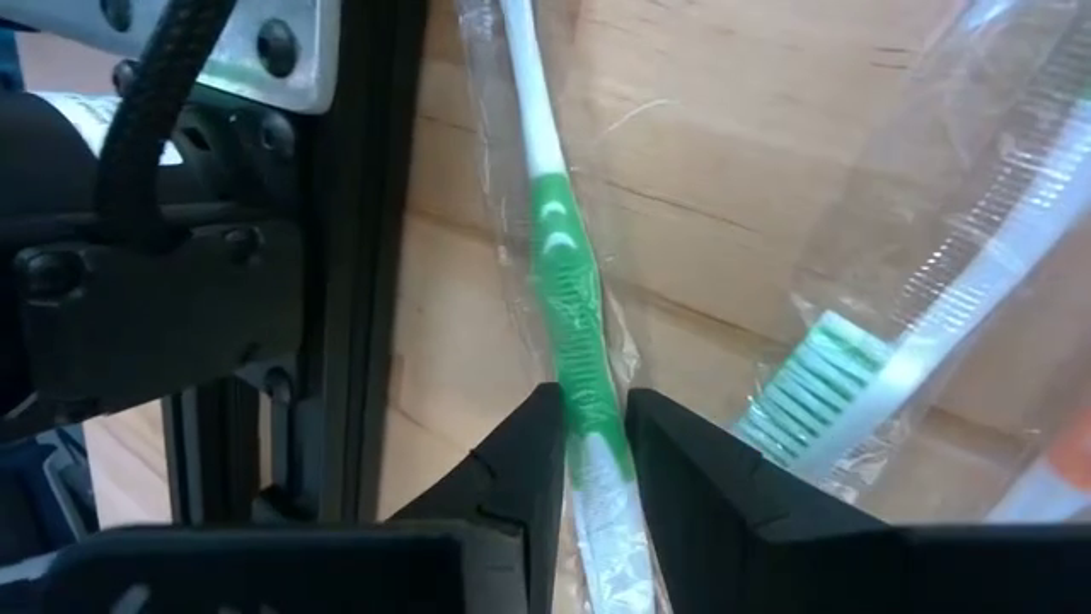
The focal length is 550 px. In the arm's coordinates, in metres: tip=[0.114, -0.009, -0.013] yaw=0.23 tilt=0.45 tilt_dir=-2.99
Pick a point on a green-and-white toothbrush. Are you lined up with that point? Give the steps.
Green-and-white toothbrush: at (563, 292)
Where the gripper would land: (601, 408)
Gap right in the picture ≈ -0.006 m
Gap up in the picture ≈ 0.025 m
Picture right, in the arm's axes = (cos(yaw), sin(yaw)) = (cos(0.23), sin(0.23)) = (0.974, 0.228)
Picture up, in the arm's axes = (-sin(yaw), cos(yaw)) = (-0.228, 0.974)
Move = gap right × picture right + gap up × picture up = -0.006 × (0.974, 0.228) + 0.025 × (-0.228, 0.974) = (-0.012, 0.023) m
Target = tip + move = (0.114, -0.009) + (-0.012, 0.023) = (0.102, 0.014) m
Length of the move = √((-0.012)² + 0.023²) = 0.026 m
Lined up (within 0.02 m)? 0.026 ≥ 0.02, so no
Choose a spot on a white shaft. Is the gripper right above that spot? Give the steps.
White shaft: at (534, 106)
Where the gripper would land: (601, 408)
Gap right in the picture ≈ -0.013 m
Gap up in the picture ≈ 0.057 m
Picture right, in the arm's axes = (cos(yaw), sin(yaw)) = (cos(0.23), sin(0.23)) = (0.974, 0.228)
Picture up, in the arm's axes = (-sin(yaw), cos(yaw)) = (-0.228, 0.974)
Move = gap right × picture right + gap up × picture up = -0.013 × (0.974, 0.228) + 0.057 × (-0.228, 0.974) = (-0.026, 0.053) m
Target = tip + move = (0.114, -0.009) + (-0.026, 0.053) = (0.088, 0.044) m
Length of the move = √((-0.026)² + 0.053²) = 0.059 m
Lined up (within 0.02 m)? 0.059 ≥ 0.02, so no
